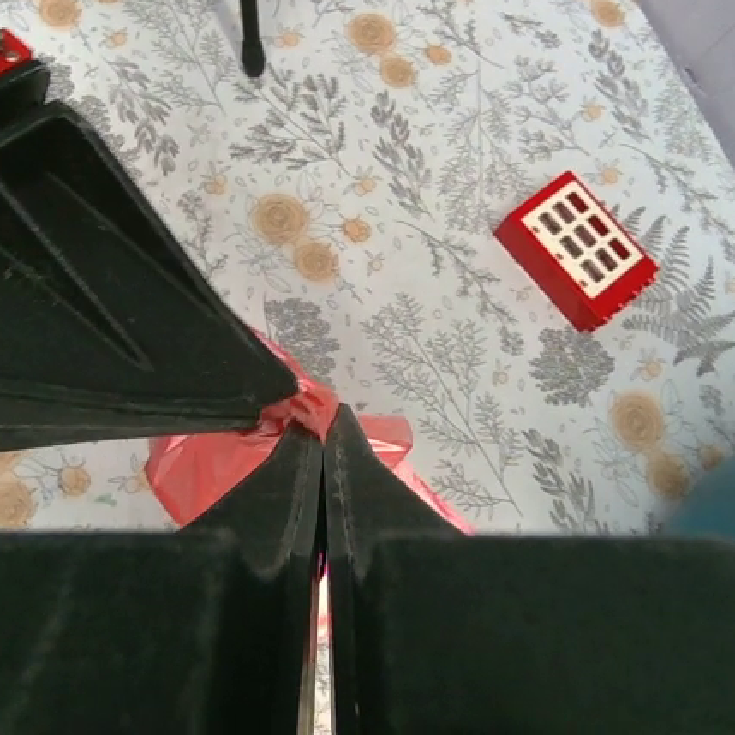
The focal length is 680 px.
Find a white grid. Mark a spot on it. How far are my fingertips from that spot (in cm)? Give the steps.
Where the fingertips would meet: at (325, 418), depth ≈ 14.9 cm
White grid: at (576, 230), depth ≈ 46.9 cm
Forward = object depth - fingertip depth = 46.9 - 14.9 = 32.0 cm
Right of the fingertips ≈ 17.3 cm
Down from the fingertips ≈ -9.0 cm
Straight-line distance = √(forward² + right² + down²) = √(32.0² + 17.3² + (-9.0)²) = 37.5 cm
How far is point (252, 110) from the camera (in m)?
0.505
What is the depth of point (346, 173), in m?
0.498
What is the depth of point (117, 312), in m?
0.135
